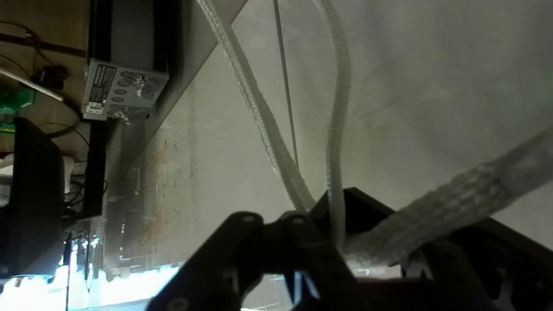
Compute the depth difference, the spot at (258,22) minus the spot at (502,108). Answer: Roughly 0.254 metres farther from the camera.
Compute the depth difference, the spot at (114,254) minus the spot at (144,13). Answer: Roughly 0.533 metres farther from the camera.
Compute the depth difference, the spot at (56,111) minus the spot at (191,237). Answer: Roughly 0.573 metres farther from the camera.
